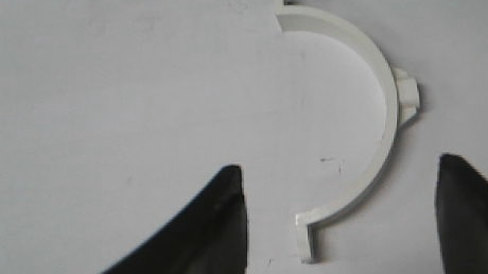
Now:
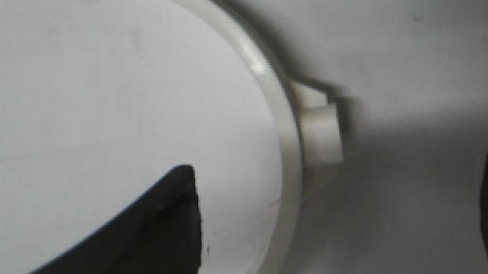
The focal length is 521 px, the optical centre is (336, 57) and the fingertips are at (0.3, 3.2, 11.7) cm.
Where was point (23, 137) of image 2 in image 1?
[237, 105]
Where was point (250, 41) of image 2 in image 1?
[372, 43]
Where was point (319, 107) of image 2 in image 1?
[407, 79]
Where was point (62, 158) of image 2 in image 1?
[257, 117]
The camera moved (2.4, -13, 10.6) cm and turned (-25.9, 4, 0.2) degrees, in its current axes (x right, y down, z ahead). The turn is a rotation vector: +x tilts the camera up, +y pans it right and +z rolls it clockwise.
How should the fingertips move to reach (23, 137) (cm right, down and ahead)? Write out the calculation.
Same point in image 1: (237, 105)
Lens distortion: small
With the camera's turn undone = (237, 105) rotated by (25.9, -4, -0.2) degrees = (190, -140)
Disparity in y = -140 - 137 = -277 px
Pixels from centre = -140 - 57 = -197 px
Depth = (focal length * move down - pixels from centre * move ahead) / disparity = (521 * (-13) - (-197) * 10.6) / (-277) = (-6773 - (-2088.2)) / (-277) = -4684.8 / (-277) = 16.9 cm
Right of the camera: about -10.0 cm
Down from the camera: about 2.6 cm
From the fingertips = (right, down, depth) - fingertips = (-10.0, 2.6, 16.9) - (0.3, 3.2, 11.7) = (-10.3, -0.6, 5.2) cm
Between the fingers? no
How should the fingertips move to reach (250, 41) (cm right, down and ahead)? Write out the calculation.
Same point in image 1: (372, 43)
Lens distortion: small
With the camera's turn undone = (372, 43) rotated by (25.9, -4, -0.2) degrees = (337, -213)
Disparity in y = -213 - 41 = -254 px
Pixels from centre = -213 - 57 = -270 px
Depth = (focal length * move down - pixels from centre * move ahead) / disparity = (521 * (-13) - (-270) * 10.6) / (-254) = (-6773 - (-2862)) / (-254) = -3911 / (-254) = 15.4 cm
Right of the camera = (x - centre x) * depth / focal length = (250 - 336) * 15.4 / 521 = -2.5 cm
Down from the camera = (y - centre y) * depth / focal length = (41 - 57) * 15.4 / 521 = -0.5 cm
From the fingertips = (right, down, depth) - fingertips = (-2.5, -0.5, 15.4) - (0.3, 3.2, 11.7) = (-2.8, -3.7, 3.7) cm
Between the fingers? no
